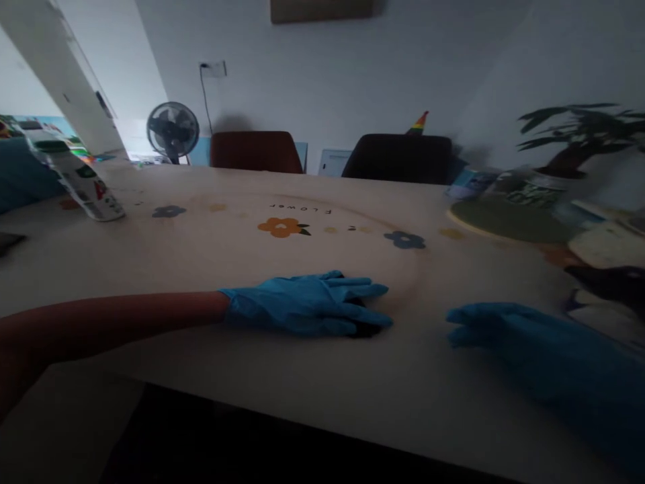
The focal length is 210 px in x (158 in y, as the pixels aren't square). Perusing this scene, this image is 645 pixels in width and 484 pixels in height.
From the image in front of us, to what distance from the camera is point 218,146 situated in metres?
0.819

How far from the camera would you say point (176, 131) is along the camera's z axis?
1222 millimetres

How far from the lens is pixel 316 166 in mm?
1662

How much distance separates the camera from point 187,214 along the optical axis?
0.451 metres

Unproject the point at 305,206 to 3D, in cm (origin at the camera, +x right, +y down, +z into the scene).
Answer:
(-4.9, -12.3, 54.9)

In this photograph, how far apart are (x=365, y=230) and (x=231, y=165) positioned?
730 millimetres

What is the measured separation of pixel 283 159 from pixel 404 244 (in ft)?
2.581

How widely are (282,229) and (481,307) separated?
335 millimetres

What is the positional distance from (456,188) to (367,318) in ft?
2.106

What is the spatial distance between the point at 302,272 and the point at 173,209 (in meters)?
0.404

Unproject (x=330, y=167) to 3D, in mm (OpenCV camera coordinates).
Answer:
(51, -771, 1683)

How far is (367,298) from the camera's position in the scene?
0.303m

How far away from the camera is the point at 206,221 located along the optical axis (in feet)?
1.426

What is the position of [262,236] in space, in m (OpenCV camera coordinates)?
(-0.124, -0.015, 0.411)

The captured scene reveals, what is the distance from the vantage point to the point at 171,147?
50.88 inches

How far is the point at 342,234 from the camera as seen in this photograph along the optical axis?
45.4 centimetres

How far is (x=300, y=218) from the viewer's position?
0.493 m
